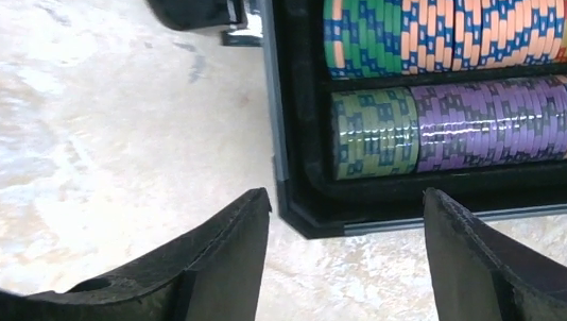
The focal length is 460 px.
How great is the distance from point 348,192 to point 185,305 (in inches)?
5.35

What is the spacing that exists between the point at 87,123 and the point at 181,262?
182 mm

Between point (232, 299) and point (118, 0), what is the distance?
183 millimetres

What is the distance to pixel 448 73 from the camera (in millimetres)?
201

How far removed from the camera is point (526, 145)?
0.186 metres

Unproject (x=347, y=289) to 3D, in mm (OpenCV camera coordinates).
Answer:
(36, 72, 257)

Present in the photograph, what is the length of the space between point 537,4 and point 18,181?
26.5 centimetres

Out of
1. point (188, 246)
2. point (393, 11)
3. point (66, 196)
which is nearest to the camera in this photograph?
point (188, 246)

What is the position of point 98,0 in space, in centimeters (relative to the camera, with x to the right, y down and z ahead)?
(-8.9, -7.8, 23.6)

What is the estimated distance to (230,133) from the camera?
0.244m

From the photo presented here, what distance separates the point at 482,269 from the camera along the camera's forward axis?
0.083m

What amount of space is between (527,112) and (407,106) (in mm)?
51

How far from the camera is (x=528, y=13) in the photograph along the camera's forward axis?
17.4 centimetres

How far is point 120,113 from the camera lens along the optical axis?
24.7cm

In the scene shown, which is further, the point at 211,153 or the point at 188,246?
the point at 211,153

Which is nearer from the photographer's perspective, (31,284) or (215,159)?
(215,159)

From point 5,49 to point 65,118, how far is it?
0.043 meters

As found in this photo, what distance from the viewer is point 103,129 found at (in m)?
0.250

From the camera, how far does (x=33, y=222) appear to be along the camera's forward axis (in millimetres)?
264

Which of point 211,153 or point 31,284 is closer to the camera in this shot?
point 211,153

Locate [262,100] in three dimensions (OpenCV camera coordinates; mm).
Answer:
(-10, -31, 239)

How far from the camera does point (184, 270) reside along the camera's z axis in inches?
3.38

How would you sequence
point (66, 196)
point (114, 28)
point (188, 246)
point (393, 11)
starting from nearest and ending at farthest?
point (188, 246)
point (393, 11)
point (114, 28)
point (66, 196)
